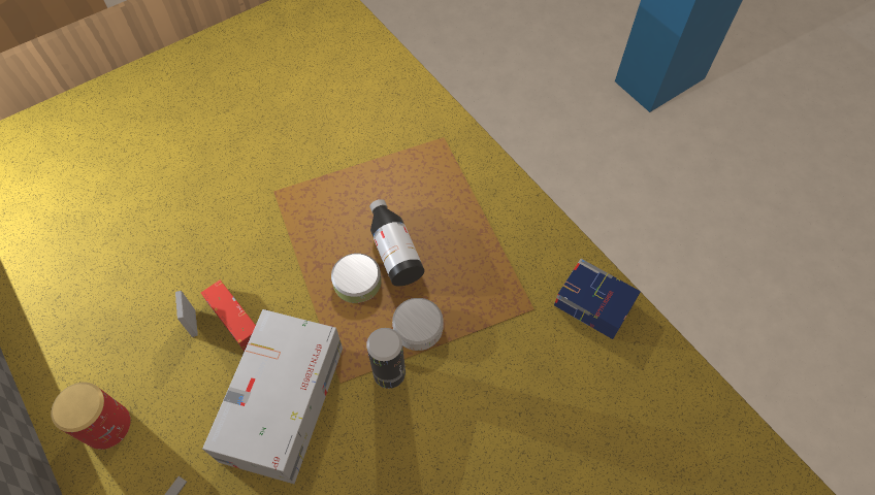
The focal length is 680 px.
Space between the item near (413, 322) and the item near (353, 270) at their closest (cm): 5.4
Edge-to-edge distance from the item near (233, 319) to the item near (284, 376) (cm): 1.3
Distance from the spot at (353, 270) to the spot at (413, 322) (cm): 14.3
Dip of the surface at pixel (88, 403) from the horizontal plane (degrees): 0
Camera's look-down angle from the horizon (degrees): 60
